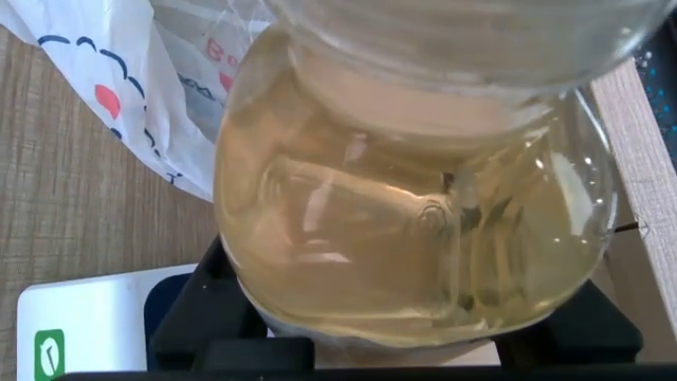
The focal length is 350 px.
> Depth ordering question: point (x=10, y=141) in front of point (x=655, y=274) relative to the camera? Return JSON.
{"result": true}
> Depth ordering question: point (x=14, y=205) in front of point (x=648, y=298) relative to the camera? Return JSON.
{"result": true}
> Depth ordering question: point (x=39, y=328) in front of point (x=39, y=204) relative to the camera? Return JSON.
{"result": true}
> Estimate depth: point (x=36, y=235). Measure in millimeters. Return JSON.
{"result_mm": 153}
